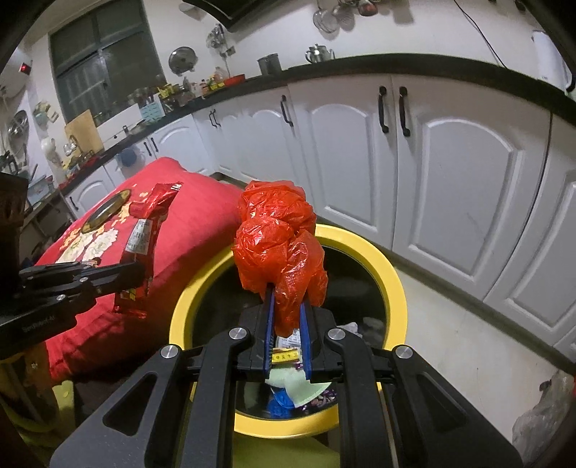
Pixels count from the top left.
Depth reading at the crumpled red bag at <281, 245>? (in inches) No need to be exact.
The crumpled red bag at <281, 245> lies at roughly 5 in from the camera.
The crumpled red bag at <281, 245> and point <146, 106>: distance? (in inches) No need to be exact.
Measured point to point, the crumpled red bag at <281, 245> and point <146, 106> are 93 in apart.
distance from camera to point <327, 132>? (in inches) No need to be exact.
The range from the camera to point <327, 132> is 26 in.
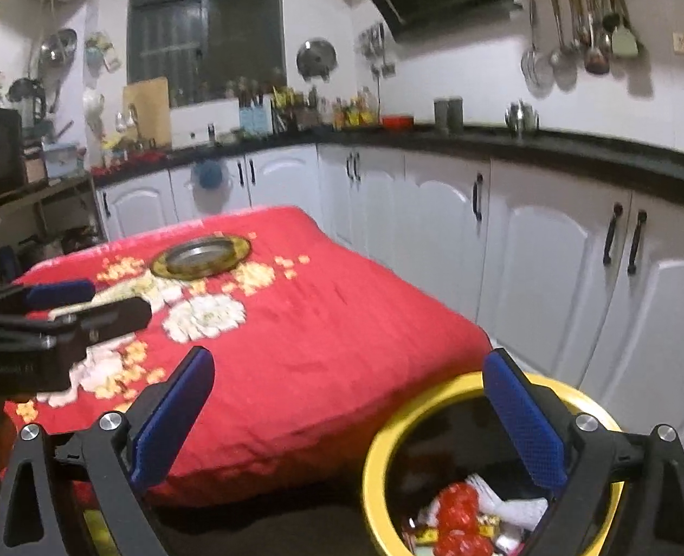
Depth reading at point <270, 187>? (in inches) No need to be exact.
Point <270, 187> lies at roughly 68 in from the camera.
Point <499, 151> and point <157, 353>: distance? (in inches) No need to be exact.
Measured point to point, point <499, 151> and point <157, 353> are 31 in apart.
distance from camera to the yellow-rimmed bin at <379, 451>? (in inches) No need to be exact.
The range from the camera to the yellow-rimmed bin at <379, 451> is 11 in.
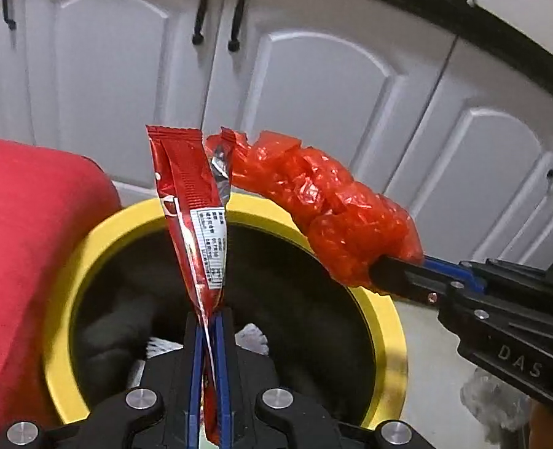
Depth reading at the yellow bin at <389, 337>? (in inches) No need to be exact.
The yellow bin at <389, 337> lies at roughly 11 in from the camera.
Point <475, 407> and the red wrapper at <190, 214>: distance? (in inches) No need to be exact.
Measured point to point, point <475, 407> and the red wrapper at <190, 214> are 41 in apart.
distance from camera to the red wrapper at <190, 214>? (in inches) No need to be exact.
The range from the camera to the red wrapper at <190, 214> is 5 in.
